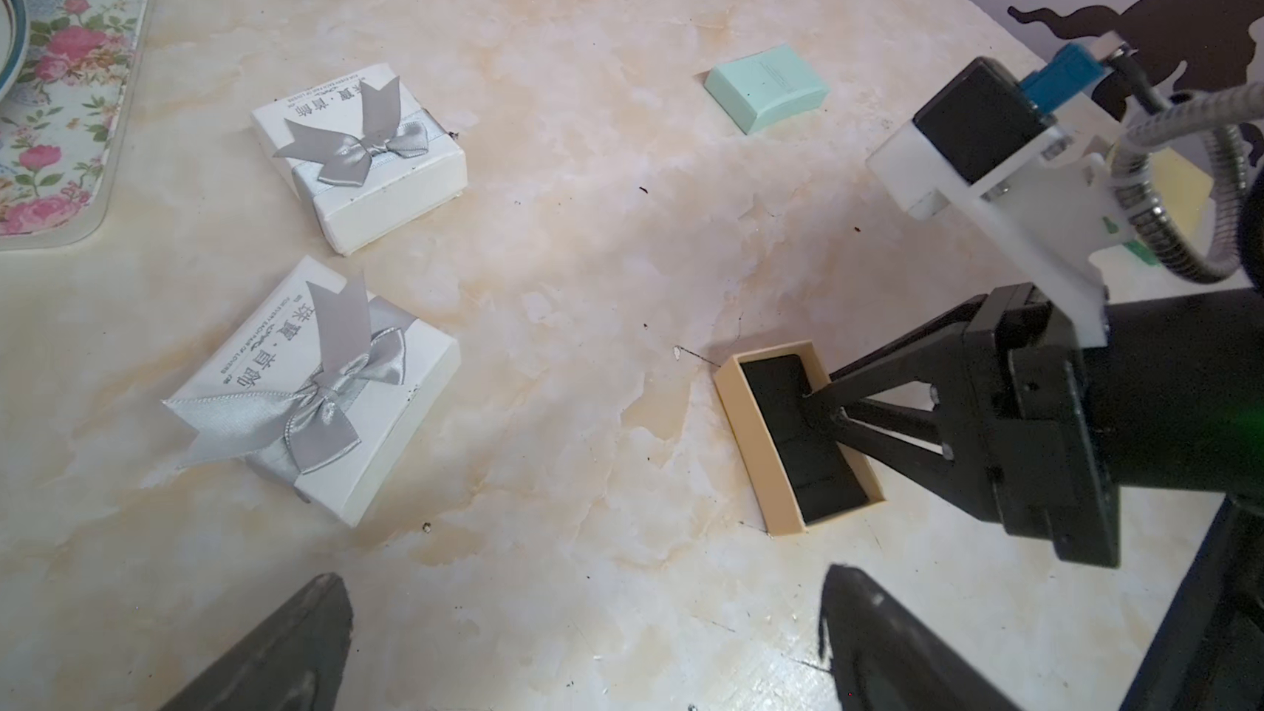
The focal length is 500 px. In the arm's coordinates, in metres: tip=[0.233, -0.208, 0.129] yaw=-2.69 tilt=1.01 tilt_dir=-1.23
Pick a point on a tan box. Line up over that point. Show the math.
Tan box: at (784, 520)
Going straight down, the gripper lands at: (529, 616)
Error right in the picture ≈ 0.114 m
Error up in the picture ≈ 0.036 m
Picture right, in the arm's axes = (cos(yaw), sin(yaw)) = (cos(-2.69), sin(-2.69)) = (-0.900, -0.436)
Picture up, in the arm's axes = (-sin(yaw), cos(yaw)) = (0.436, -0.900)
Move = error right × picture right + error up × picture up = 0.114 × (-0.900, -0.436) + 0.036 × (0.436, -0.900) = (-0.087, -0.082) m
New position = tip + move = (0.233, -0.208) + (-0.087, -0.082) = (0.146, -0.290) m
Length of the move = √((-0.087)² + (-0.082)²) = 0.120 m
Lined up to begin with (within 0.02 m)? 0.120 ≥ 0.02, so no
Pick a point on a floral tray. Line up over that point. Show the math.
Floral tray: at (16, 191)
Going straight down, the gripper lands at: (529, 616)
Error right in the picture ≈ -0.247 m
Error up in the picture ≈ 0.161 m
Picture right, in the arm's axes = (cos(yaw), sin(yaw)) = (cos(-2.69), sin(-2.69)) = (-0.900, -0.436)
Picture up, in the arm's axes = (-sin(yaw), cos(yaw)) = (0.436, -0.900)
Move = error right × picture right + error up × picture up = -0.247 × (-0.900, -0.436) + 0.161 × (0.436, -0.900) = (0.292, -0.037) m
New position = tip + move = (0.233, -0.208) + (0.292, -0.037) = (0.525, -0.245) m
Length of the move = √(0.292² + (-0.037)²) = 0.294 m
Lined up to begin with (within 0.02 m)? 0.294 ≥ 0.02, so no
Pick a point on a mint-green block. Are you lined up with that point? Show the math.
Mint-green block: at (764, 86)
Going straight down, the gripper lands at: (529, 616)
Error right in the picture ≈ 0.150 m
Error up in the picture ≈ 0.307 m
Picture right, in the arm's axes = (cos(yaw), sin(yaw)) = (cos(-2.69), sin(-2.69)) = (-0.900, -0.436)
Picture up, in the arm's axes = (-sin(yaw), cos(yaw)) = (0.436, -0.900)
Move = error right × picture right + error up × picture up = 0.150 × (-0.900, -0.436) + 0.307 × (0.436, -0.900) = (-0.001, -0.342) m
New position = tip + move = (0.233, -0.208) + (-0.001, -0.342) = (0.232, -0.550) m
Length of the move = √((-0.001)² + (-0.342)²) = 0.342 m
Lined up (within 0.02 m)? 0.342 ≥ 0.02, so no
